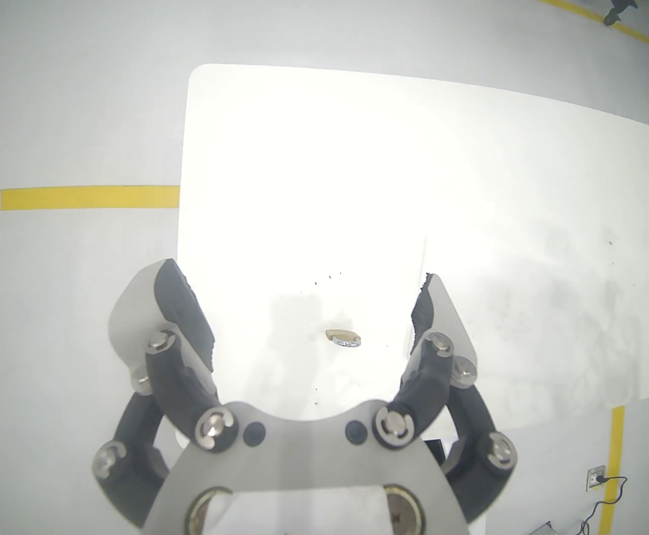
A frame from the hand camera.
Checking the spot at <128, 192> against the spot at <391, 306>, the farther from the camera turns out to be the spot at <128, 192>.
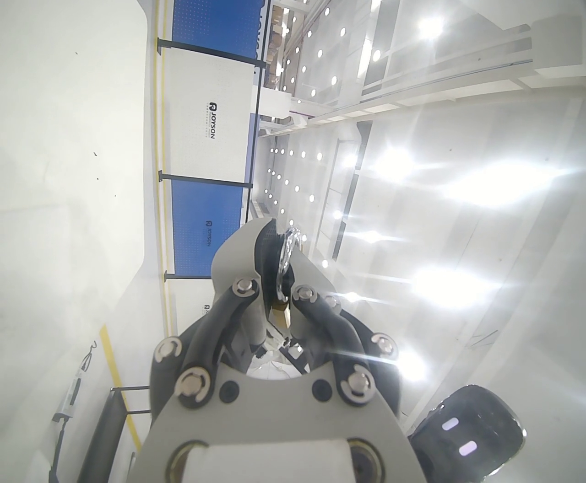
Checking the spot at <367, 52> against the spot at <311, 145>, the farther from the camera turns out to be the spot at <311, 145>.
